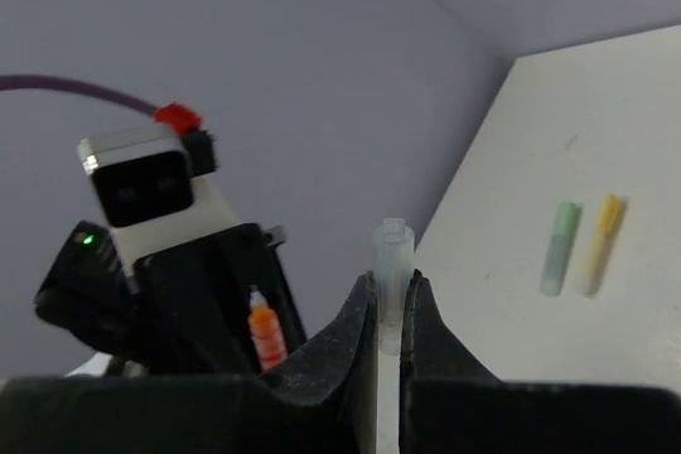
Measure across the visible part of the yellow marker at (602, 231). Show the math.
Real size ~ 11.6 cm
Edges: (583, 294), (614, 196)
Size in pixels = sqrt((614 - 583)**2 + (294 - 196)**2) = 103 px
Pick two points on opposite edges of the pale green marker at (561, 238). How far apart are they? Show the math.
Real size ~ 11.8 cm
Edges: (549, 295), (570, 202)
Size in pixels = sqrt((570 - 549)**2 + (295 - 202)**2) = 95 px
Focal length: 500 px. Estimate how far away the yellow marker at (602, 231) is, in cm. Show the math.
Distance from the camera = focal length * real size / size in pixels = 500 * 11.6 / 103 = 56.3 cm
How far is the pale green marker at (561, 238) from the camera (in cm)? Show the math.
Distance from the camera = focal length * real size / size in pixels = 500 * 11.8 / 95 = 62.1 cm
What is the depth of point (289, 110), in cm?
80.6
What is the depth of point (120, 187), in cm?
22.5
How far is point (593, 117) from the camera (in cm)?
66.6
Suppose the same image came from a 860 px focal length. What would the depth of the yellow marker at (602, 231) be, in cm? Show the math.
Distance from the camera = focal length * real size / size in pixels = 860 * 11.6 / 103 = 96.9 cm
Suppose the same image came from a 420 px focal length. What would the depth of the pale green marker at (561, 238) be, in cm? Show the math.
Distance from the camera = focal length * real size / size in pixels = 420 * 11.8 / 95 = 52.2 cm
